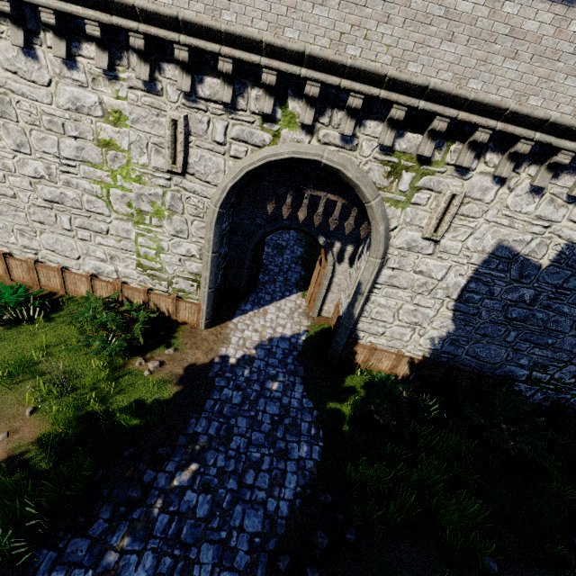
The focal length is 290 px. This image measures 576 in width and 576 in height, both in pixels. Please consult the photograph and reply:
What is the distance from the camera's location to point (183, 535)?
18.5 feet

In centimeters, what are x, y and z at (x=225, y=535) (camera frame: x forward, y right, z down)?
(576, -125, 496)

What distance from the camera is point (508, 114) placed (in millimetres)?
6219

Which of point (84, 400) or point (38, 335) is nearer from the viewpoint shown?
point (84, 400)

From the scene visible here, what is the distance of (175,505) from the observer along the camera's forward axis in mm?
5996

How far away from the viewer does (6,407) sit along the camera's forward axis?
684 cm

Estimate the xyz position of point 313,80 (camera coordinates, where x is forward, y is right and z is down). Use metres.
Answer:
(6.34, 0.56, -4.56)

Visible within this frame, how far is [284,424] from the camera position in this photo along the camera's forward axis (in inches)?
319

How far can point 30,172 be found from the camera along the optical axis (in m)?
8.49

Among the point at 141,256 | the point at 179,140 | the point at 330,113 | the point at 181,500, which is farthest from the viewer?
the point at 141,256

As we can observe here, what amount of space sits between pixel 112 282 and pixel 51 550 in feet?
23.2

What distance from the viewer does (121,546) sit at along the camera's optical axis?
5.30 meters

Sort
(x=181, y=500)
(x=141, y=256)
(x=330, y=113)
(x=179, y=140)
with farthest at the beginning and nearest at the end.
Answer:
1. (x=141, y=256)
2. (x=179, y=140)
3. (x=330, y=113)
4. (x=181, y=500)

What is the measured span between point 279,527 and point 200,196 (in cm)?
834

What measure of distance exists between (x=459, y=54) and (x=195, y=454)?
34.2 ft

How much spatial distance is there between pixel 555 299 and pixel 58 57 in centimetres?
1492

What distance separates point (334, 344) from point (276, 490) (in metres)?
4.97

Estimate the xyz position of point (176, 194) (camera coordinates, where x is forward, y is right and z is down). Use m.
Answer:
(8.34, -3.22, -2.70)

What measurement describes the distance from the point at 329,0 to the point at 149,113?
4826 millimetres

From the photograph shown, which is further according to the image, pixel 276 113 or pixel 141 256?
pixel 141 256

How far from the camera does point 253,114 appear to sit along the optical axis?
23.4ft

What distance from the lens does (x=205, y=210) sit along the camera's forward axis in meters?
8.48

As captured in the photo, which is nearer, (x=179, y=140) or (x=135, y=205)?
(x=179, y=140)
